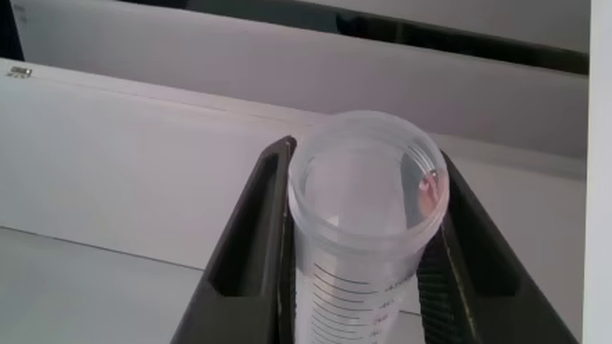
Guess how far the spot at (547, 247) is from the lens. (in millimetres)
The spot at (547, 247) sits about 864 mm away.

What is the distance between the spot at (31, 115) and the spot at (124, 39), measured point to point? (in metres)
The distance is about 0.28 m.

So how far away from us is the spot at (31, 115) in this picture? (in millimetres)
945 mm or so.

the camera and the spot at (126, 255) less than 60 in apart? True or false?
True

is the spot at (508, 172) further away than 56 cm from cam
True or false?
True

